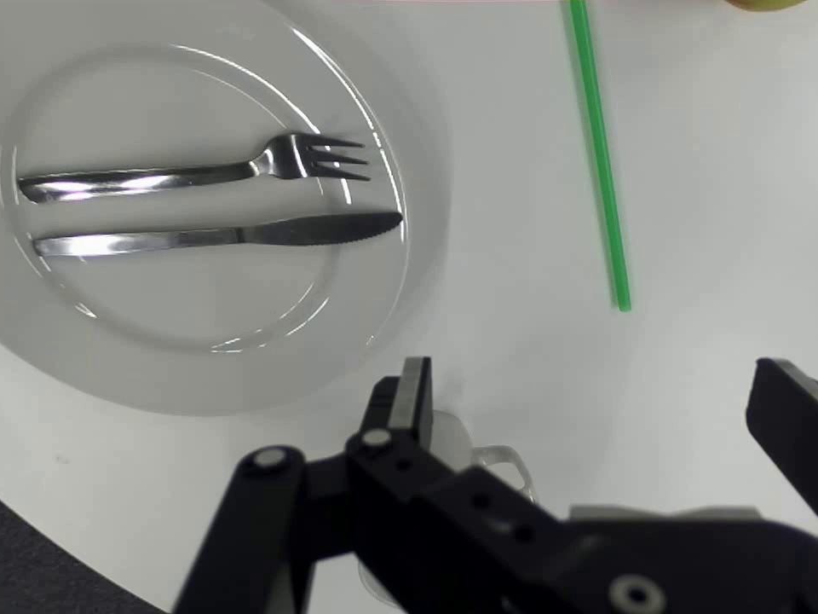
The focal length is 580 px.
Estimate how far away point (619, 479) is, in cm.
47.9
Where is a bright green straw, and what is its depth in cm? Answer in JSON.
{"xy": [581, 49], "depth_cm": 31.4}
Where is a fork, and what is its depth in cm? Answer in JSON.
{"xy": [297, 156], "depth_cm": 30.9}
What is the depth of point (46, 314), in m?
0.336
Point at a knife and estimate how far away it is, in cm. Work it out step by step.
Pixel: (347, 227)
Edge pixels: (35, 250), (399, 224)
Size in pixels = √((399 − 35)² + (250 − 224)²) = 365 px
Real size ≈ 20.2 cm
Depth = focal length × real size / size in pixels = 580 × 20.2 / 365 = 32.1 cm
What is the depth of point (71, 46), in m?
0.279
